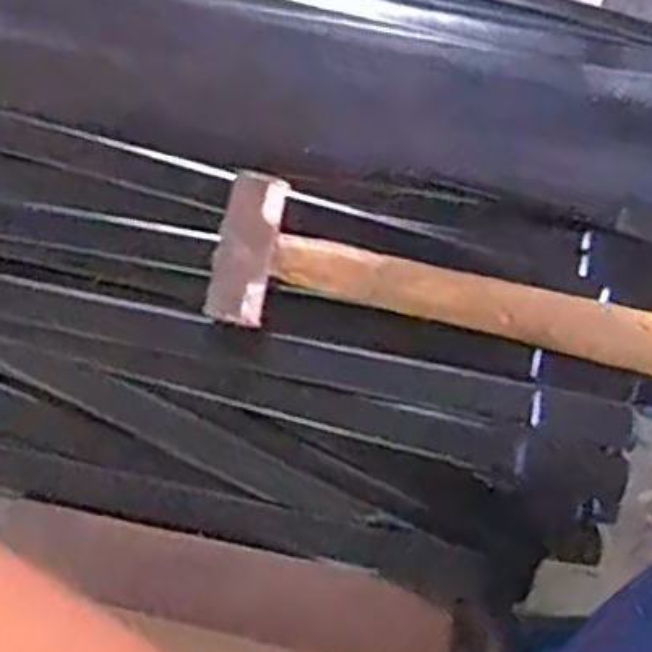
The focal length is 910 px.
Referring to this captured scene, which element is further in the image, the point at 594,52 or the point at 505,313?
the point at 594,52

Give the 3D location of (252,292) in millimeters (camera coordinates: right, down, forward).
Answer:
(-49, -23, 604)

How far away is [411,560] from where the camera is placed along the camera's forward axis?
2.023 feet

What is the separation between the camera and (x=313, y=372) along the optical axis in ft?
2.055

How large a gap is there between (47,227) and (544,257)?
35.1cm

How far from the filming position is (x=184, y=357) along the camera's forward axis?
636mm

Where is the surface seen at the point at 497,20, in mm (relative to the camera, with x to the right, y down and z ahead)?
(135, -242, 696)

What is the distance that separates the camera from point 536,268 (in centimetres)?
63.2

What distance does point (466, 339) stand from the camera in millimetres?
622

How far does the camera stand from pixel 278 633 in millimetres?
608

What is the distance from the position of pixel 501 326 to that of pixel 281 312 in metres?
0.150

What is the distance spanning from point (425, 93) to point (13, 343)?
347 mm

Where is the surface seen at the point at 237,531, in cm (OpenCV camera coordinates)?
(-5.9, 13.4, 62.9)

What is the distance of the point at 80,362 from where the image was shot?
2.104ft

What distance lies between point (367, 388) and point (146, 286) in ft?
0.555

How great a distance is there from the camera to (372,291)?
61.8cm

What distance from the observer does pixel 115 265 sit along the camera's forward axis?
2.112ft

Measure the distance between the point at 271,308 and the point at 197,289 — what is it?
0.054 m

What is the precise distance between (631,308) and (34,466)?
0.417 meters

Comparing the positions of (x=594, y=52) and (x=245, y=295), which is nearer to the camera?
(x=245, y=295)
